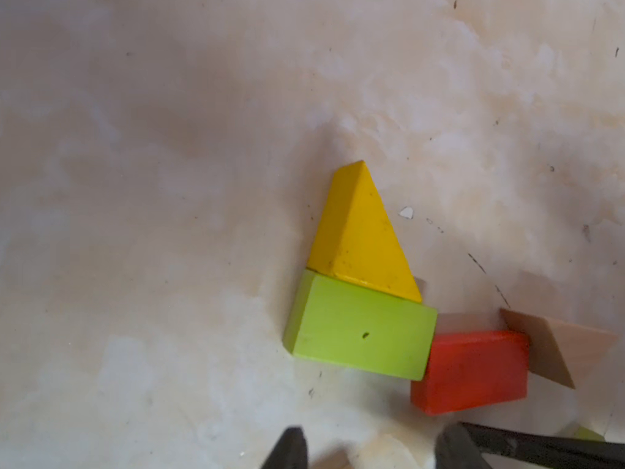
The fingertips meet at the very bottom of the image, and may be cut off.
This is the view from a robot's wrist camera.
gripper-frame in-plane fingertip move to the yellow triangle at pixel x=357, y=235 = 0.4cm to the left, then 1.5cm up
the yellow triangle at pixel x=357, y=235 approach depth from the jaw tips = 6.8cm
